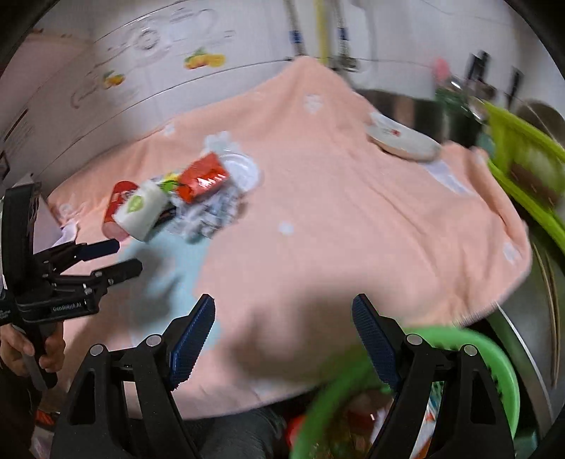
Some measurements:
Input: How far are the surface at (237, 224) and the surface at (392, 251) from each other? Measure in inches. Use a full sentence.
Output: The distance of the surface at (237, 224) from the surface at (392, 251) is about 8.1 inches.
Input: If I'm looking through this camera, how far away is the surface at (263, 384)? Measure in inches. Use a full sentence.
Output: The distance between the camera and the surface at (263, 384) comes out to 6.2 inches.
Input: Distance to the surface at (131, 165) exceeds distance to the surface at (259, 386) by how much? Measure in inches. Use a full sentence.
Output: In this image, the surface at (131, 165) is behind the surface at (259, 386) by roughly 11.0 inches.
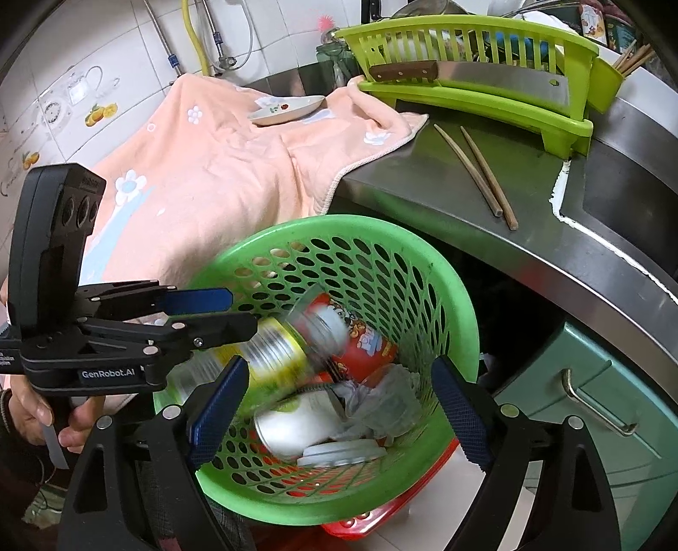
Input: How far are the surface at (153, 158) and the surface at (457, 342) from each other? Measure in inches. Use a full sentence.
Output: The distance of the surface at (153, 158) from the surface at (457, 342) is about 28.9 inches.
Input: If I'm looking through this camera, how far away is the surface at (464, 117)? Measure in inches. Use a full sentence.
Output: The distance between the camera and the surface at (464, 117) comes out to 13.5 inches.
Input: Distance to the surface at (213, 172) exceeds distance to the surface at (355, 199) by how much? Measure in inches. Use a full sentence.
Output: In this image, the surface at (213, 172) is behind the surface at (355, 199) by roughly 3.7 inches.
